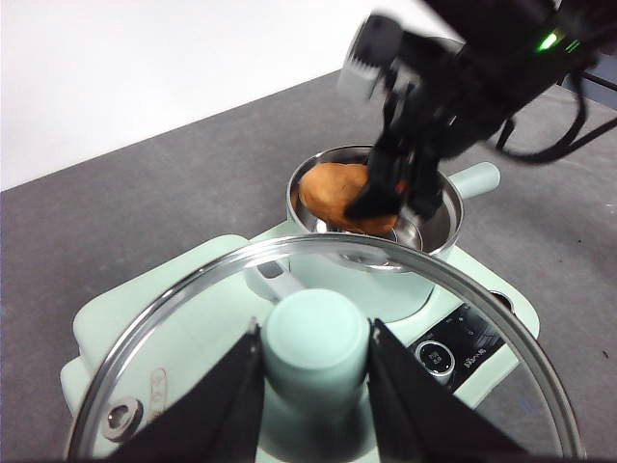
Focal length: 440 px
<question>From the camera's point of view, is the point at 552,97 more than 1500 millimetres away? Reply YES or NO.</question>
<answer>NO</answer>
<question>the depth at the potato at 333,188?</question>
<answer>about 369 millimetres</answer>
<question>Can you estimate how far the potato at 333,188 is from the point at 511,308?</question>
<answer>about 193 millimetres</answer>
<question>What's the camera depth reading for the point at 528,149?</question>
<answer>about 700 millimetres</answer>
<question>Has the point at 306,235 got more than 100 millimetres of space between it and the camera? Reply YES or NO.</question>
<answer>YES</answer>
